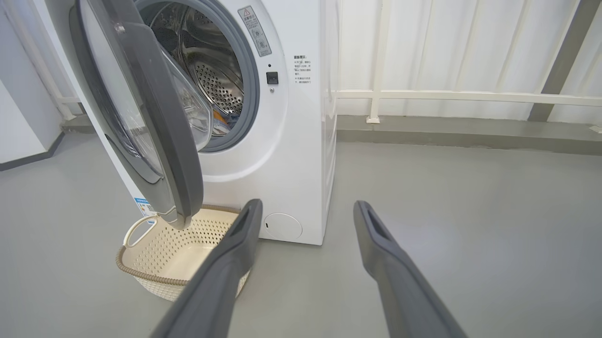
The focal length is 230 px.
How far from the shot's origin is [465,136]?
1077 millimetres

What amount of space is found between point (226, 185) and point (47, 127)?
56.61 inches

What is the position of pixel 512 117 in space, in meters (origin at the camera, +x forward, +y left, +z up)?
(1.160, -1.101, 0.267)

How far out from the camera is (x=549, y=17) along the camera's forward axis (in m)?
0.884

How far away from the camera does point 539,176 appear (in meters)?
0.845

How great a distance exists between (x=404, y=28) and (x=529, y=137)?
766 millimetres

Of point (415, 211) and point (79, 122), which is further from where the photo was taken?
point (79, 122)

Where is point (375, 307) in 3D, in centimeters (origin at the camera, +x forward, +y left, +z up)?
(47.1, -15.3, -29.0)

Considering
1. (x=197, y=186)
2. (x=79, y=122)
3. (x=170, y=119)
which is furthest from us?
(x=79, y=122)

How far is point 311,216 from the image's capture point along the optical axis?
547mm

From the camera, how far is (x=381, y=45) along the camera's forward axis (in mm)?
981

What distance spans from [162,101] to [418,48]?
1.171 meters

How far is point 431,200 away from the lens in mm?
766

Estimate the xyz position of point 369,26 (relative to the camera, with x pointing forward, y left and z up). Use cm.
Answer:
(99.9, -30.0, 62.3)

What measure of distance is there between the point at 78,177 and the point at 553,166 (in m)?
2.079

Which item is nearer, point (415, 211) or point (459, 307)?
point (459, 307)

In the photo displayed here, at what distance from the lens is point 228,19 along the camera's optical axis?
1.230 feet

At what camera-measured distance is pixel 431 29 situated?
99.0cm

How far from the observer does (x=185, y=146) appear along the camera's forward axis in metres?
0.240

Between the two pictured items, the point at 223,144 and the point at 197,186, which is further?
the point at 223,144

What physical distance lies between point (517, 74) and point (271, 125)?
1241 millimetres

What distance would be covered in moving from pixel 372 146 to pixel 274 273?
0.803 metres

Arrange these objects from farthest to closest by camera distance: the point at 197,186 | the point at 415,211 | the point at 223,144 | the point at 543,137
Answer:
the point at 543,137
the point at 415,211
the point at 223,144
the point at 197,186
